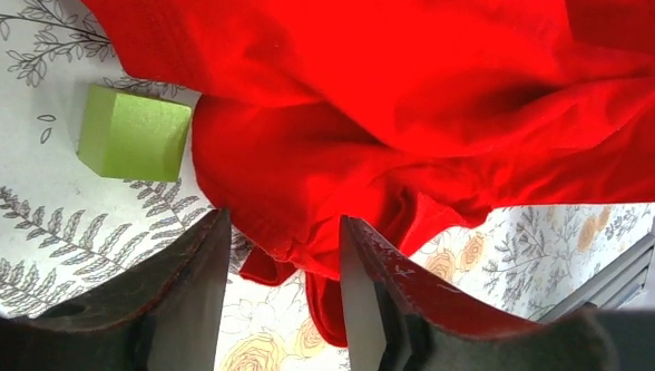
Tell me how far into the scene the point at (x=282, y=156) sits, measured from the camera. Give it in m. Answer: 0.171 m.
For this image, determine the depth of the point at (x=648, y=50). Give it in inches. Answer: 12.3 in.
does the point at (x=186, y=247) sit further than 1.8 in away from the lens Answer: Yes.
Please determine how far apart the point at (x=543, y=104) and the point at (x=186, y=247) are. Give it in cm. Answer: 21.5 cm.
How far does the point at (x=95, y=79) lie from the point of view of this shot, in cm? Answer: 14.8 cm.
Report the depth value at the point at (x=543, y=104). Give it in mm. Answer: 257 mm.
